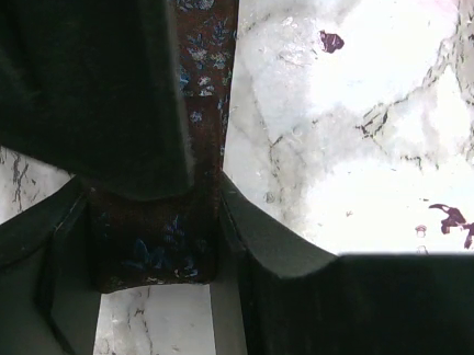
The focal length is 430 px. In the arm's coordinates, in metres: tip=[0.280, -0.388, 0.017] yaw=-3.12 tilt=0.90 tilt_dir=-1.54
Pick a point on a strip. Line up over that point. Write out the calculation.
Strip: pixel (206, 19)
Spot straight below the gripper: (155, 176)
Offset right in the image ≈ 0.017 m
Offset up in the image ≈ 0.054 m
Image right, in the arm's axes = (cos(yaw), sin(yaw)) = (cos(-3.12), sin(-3.12)) = (-1.000, -0.022)
Image up, in the arm's axes = (-sin(yaw), cos(yaw)) = (0.022, -1.000)
Move = offset right · image right + offset up · image up = 0.017 · (-1.000, -0.022) + 0.054 · (0.022, -1.000) = (-0.016, -0.054) m
Goal = tip + move = (0.280, -0.388) + (-0.016, -0.054) = (0.264, -0.442) m
Length of the move = √((-0.016)² + (-0.054)²) = 0.056 m
Lined up before the move (within 0.02 m)? 0.056 ≥ 0.02, so no
